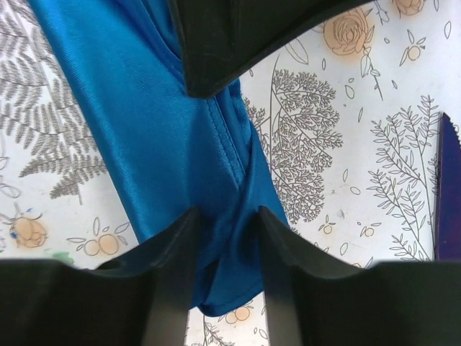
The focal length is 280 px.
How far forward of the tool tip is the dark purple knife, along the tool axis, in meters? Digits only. 0.024
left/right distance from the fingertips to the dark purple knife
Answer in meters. 0.142 right
